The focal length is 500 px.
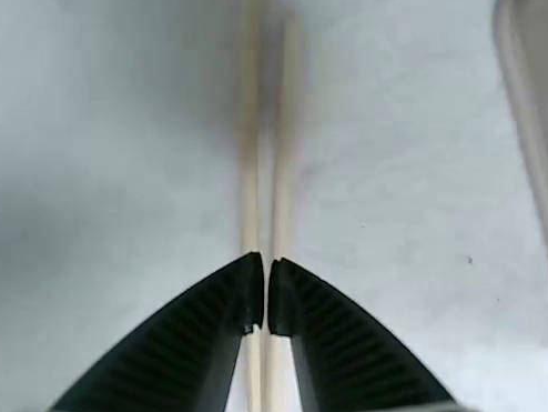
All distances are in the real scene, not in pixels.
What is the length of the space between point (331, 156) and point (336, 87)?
0.072 feet

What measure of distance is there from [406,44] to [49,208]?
12.5cm

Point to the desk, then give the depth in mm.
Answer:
[66, 110], 158 mm

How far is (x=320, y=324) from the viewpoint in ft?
0.358

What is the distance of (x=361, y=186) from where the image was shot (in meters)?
0.165

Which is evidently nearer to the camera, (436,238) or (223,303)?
(223,303)

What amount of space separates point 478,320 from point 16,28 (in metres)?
0.177

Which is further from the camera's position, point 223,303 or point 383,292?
point 383,292

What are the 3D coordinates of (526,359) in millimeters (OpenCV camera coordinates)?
(90, 55, 176)

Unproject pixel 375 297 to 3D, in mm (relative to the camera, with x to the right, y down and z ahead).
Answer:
(35, 31, 171)

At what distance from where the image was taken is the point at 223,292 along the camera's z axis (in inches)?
4.69

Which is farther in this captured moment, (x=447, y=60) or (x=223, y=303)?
(x=447, y=60)

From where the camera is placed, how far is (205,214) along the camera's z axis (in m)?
0.165

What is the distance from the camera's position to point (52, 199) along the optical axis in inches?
6.36

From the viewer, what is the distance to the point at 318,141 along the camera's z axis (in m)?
0.163

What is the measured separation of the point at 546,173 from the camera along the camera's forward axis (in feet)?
0.547

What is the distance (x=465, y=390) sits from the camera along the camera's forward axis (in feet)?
0.579

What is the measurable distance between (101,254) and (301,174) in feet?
0.228
